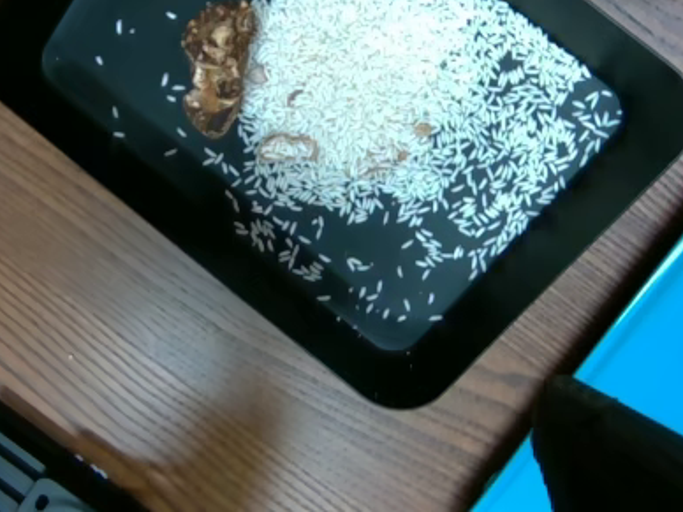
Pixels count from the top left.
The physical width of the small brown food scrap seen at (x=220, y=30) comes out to 26 mm.
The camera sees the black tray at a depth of 289 mm.
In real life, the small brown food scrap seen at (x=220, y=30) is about 60 mm long.
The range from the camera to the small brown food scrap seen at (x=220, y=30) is 254 mm.
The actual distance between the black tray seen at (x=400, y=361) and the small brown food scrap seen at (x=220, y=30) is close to 184 mm.
